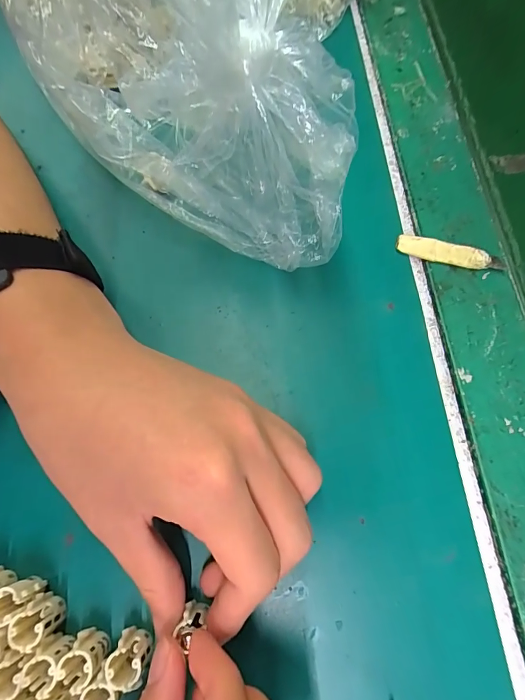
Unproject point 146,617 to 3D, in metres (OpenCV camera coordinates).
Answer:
(-0.054, 0.125, 0.175)

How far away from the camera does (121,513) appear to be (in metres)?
0.144

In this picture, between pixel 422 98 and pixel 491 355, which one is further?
pixel 422 98

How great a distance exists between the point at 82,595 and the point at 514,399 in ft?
0.781

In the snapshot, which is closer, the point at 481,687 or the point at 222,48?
the point at 222,48

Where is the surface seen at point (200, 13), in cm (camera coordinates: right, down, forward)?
(-2.0, -10.9, 12.2)

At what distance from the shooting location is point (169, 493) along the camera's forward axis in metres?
0.128

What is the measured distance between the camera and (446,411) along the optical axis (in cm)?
20.0

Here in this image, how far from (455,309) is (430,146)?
116mm

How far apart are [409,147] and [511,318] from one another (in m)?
0.128

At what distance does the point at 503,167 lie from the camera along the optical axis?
0.817 feet

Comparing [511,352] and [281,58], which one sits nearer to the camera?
[281,58]

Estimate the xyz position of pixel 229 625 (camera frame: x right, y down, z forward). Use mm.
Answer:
(-13, 109, 148)

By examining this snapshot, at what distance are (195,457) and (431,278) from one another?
0.174 meters

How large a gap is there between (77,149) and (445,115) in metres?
0.246

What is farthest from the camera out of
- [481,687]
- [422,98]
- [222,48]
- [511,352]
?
[422,98]

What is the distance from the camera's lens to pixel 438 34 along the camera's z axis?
10.90 inches

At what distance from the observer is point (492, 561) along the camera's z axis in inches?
7.03

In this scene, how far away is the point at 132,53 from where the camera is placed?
15.6 cm

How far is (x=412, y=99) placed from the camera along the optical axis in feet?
0.852

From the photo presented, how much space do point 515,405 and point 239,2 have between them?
0.218 m

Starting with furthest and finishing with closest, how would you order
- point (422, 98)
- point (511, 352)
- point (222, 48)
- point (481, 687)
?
1. point (422, 98)
2. point (511, 352)
3. point (481, 687)
4. point (222, 48)

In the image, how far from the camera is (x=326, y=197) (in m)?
0.182
